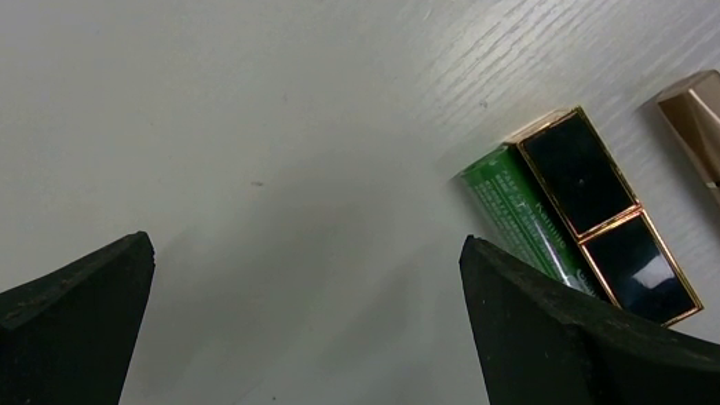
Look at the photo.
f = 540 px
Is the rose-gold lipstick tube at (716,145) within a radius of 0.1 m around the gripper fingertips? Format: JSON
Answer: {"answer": false}
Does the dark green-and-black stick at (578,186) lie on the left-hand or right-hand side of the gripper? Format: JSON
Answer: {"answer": "right"}
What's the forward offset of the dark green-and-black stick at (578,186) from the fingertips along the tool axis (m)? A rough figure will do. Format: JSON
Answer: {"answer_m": 0.02}
